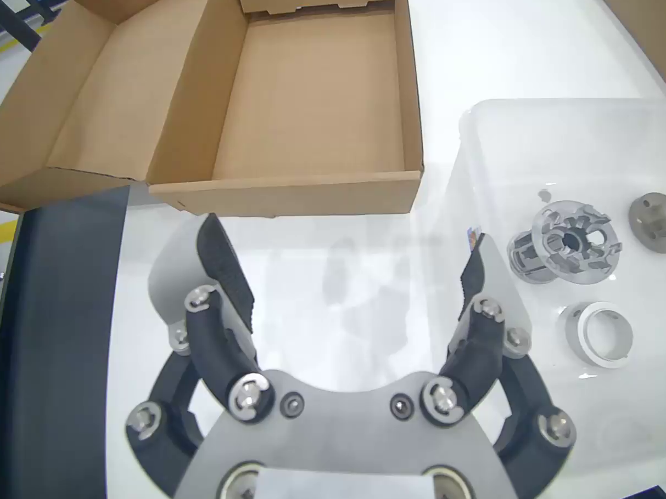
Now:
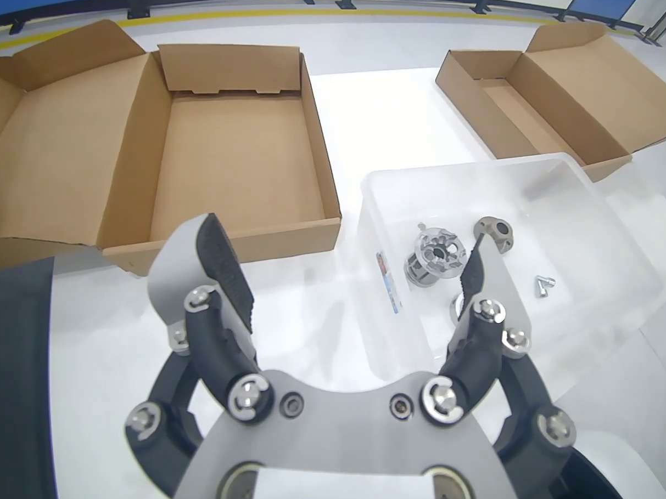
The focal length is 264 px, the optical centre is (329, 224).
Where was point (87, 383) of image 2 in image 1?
[146, 311]
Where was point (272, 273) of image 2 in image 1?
[330, 232]
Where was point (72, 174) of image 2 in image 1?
[139, 106]
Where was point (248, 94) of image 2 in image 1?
[330, 10]
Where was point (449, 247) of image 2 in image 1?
[592, 235]
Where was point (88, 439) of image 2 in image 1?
[140, 362]
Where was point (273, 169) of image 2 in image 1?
[349, 105]
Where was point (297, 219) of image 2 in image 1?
[369, 169]
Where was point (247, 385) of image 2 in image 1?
on the gripper
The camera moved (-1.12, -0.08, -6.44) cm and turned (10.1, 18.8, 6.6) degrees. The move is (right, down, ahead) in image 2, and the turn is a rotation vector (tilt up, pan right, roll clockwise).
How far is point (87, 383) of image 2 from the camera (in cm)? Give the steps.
Match in image 1: (146, 311)
Lens distortion: too large to triangulate
Depth ≈ 23.0 cm
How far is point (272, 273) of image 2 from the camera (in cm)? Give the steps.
Match in image 1: (330, 232)
Lens distortion: small
Without the rotation = (330, 232) rotated by (-10.1, -18.8, -6.6) degrees = (243, 287)
Disparity in x = 243 − 272 = -29 px
Pixels from centre = 243 − 329 = -86 px
Depth = (focal length × move right − pixels from centre × move ahead) / disparity = (264 × (-1.12) − (-86) × (-6.44)) / (-29) = (-295.68 − 553.84) / (-29) = -849.52 / (-29) = 29.3 cm
